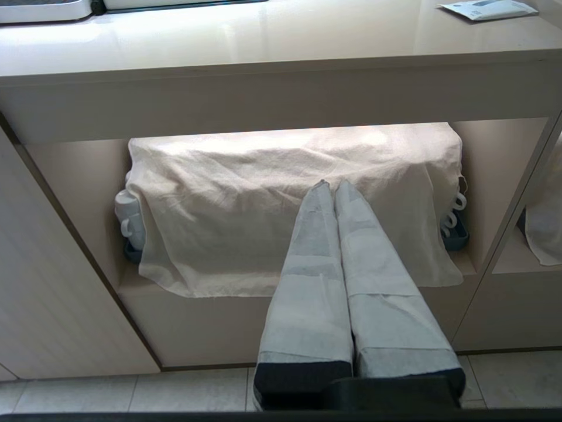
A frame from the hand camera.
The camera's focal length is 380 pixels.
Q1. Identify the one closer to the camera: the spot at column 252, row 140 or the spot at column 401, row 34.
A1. The spot at column 401, row 34.

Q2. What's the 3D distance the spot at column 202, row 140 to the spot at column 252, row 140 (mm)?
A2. 109 mm.

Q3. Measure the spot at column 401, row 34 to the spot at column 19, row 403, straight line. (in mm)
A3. 1332 mm.

